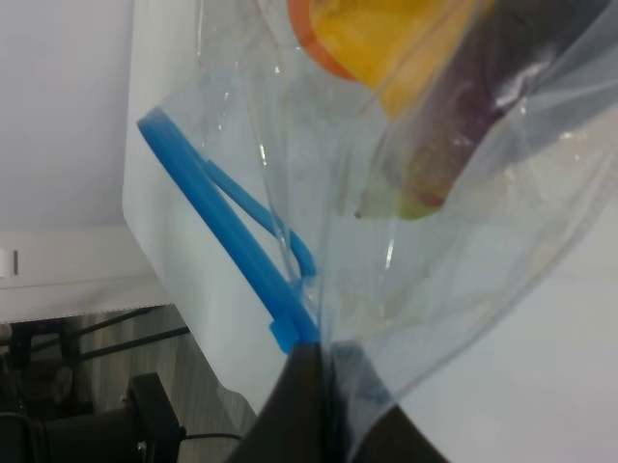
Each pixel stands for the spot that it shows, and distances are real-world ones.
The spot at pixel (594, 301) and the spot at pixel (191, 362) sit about 206cm from each other.
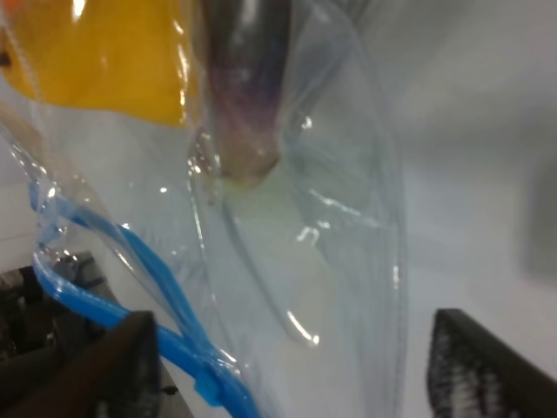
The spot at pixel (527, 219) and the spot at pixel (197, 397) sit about 32cm from each other.
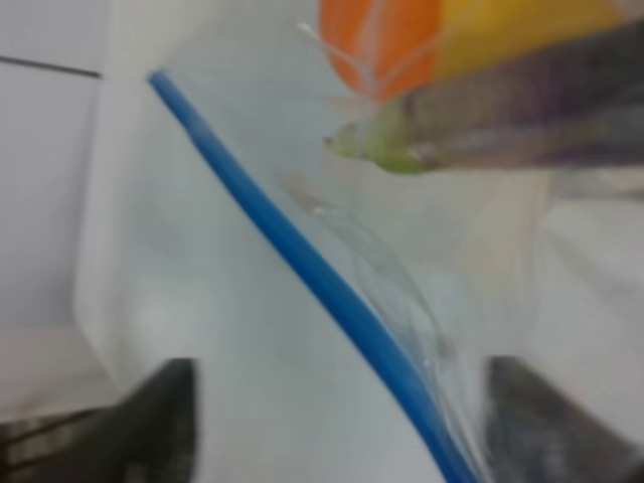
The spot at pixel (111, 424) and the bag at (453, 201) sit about 26cm from each other.
